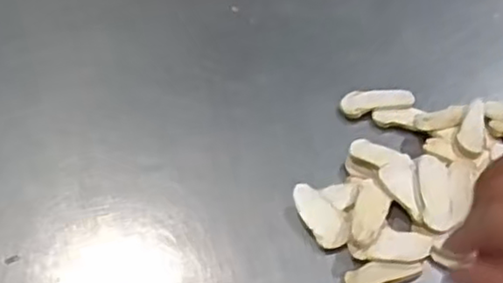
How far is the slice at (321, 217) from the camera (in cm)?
40.5
